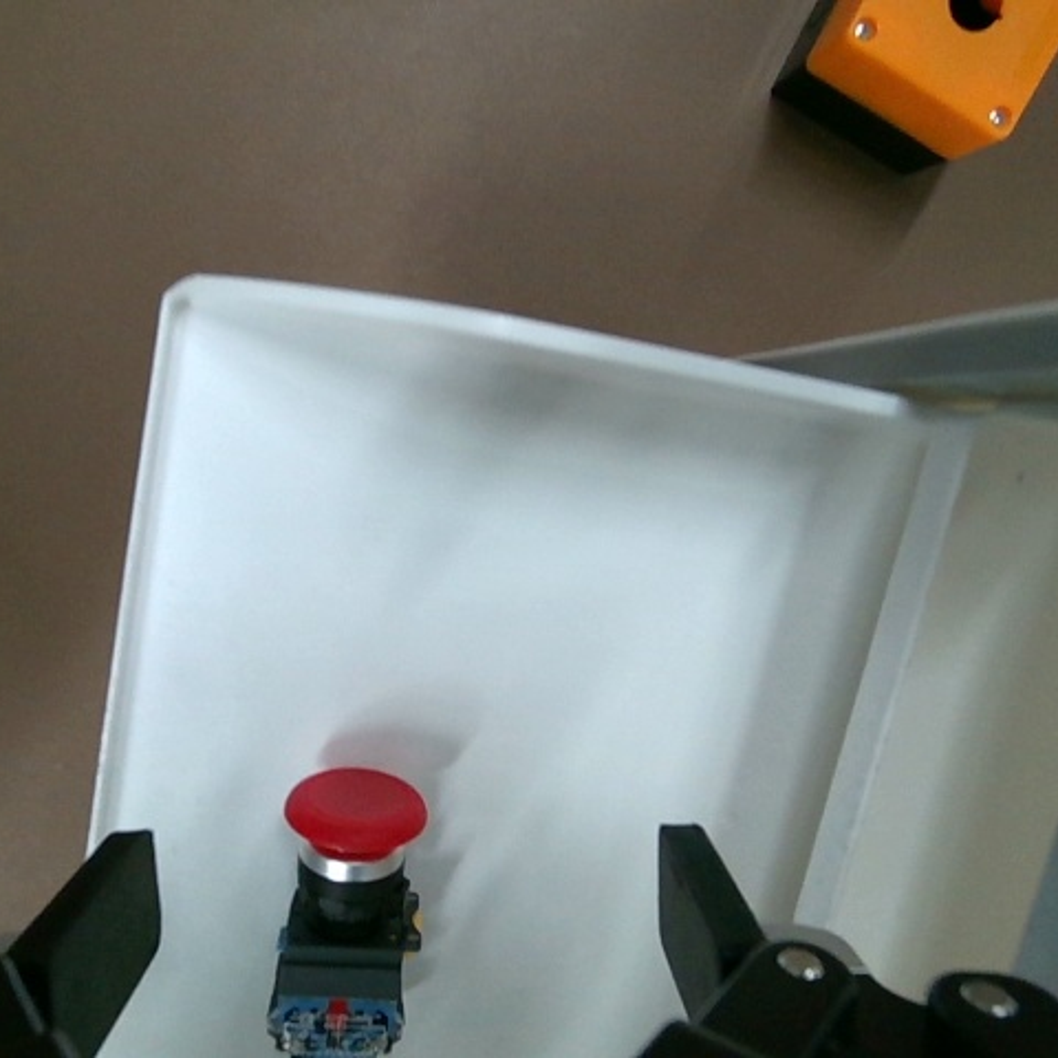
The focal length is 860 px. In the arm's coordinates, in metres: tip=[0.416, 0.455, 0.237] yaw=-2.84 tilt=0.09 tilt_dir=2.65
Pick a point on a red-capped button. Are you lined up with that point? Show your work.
Red-capped button: at (358, 814)
Where the gripper would land: (405, 684)
Offset right in the image ~ -0.013 m
Offset up in the image ~ -0.025 m
Image right, in the arm's axes = (cos(yaw), sin(yaw)) = (cos(-2.84), sin(-2.84)) = (-0.955, -0.297)
Image up, in the arm's axes = (-sin(yaw), cos(yaw)) = (0.297, -0.955)
Move = offset right * image right + offset up * image up = -0.013 * (-0.955, -0.297) + (-0.025) * (0.297, -0.955) = (0.005, 0.028) m
Target = tip + move = (0.416, 0.455) + (0.005, 0.028) = (0.421, 0.483) m
Length of the move = sqrt(0.005**2 + 0.028**2) = 0.028 m
Lined up (within 0.02 m)? 0.028 >= 0.02, so no
